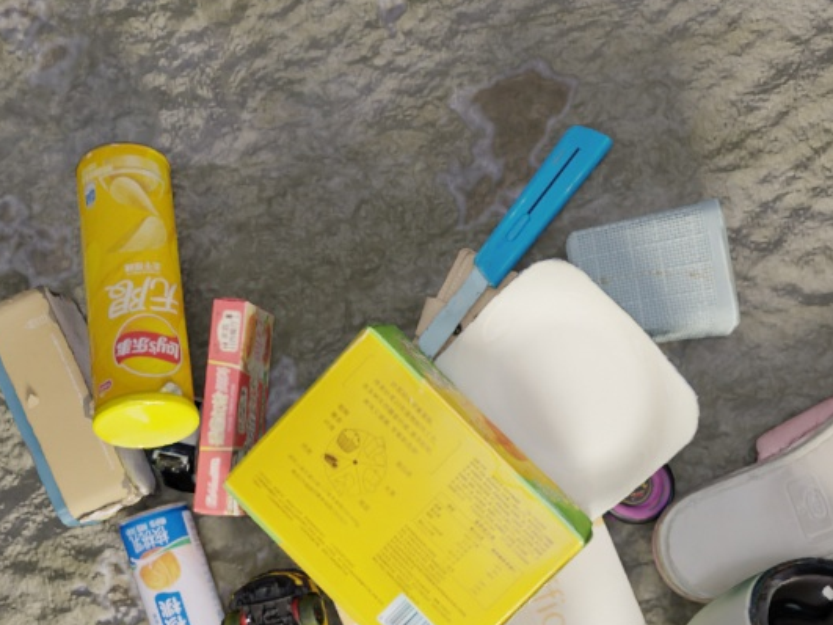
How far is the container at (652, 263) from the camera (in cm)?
103.8
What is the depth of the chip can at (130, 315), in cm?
101.8
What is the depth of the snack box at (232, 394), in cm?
104.4
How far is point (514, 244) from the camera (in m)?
1.049
